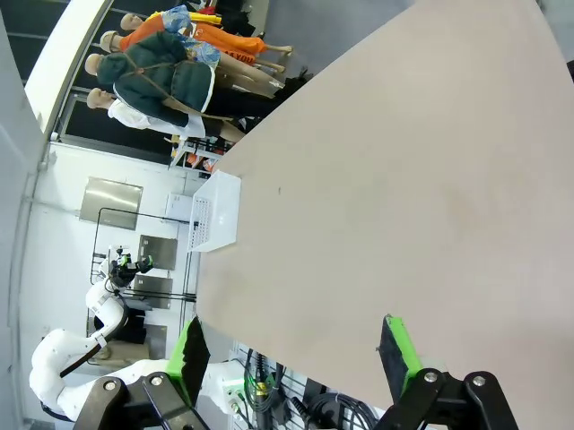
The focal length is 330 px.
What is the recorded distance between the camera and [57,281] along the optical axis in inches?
126.51

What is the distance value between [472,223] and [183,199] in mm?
4194

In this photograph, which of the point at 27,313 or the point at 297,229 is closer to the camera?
the point at 297,229

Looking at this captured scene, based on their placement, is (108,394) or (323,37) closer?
(108,394)

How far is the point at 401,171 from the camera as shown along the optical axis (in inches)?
16.20

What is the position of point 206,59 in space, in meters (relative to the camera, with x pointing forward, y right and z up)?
(2.096, -0.616, 1.199)

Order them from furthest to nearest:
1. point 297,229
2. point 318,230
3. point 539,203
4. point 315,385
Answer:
point 315,385, point 297,229, point 318,230, point 539,203

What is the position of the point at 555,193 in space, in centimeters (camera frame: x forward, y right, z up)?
(22.9, 24.3, 2.9)

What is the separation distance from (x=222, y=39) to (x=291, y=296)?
2.723 m

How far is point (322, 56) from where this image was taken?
2.357 m

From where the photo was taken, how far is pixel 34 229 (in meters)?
3.148

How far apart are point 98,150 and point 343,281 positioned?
4.365 m

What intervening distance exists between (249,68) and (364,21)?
94.1cm

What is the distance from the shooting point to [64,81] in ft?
10.473

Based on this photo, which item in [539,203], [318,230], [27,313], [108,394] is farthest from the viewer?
[27,313]

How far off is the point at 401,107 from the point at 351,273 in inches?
9.90

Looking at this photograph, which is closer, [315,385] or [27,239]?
[315,385]

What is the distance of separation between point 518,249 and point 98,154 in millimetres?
4592

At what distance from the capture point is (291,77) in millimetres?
2781

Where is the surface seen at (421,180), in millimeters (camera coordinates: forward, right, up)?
(379, 160, 55)

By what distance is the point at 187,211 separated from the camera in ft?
13.682

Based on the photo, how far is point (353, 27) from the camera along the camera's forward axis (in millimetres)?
2032

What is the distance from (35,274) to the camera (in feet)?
10.064
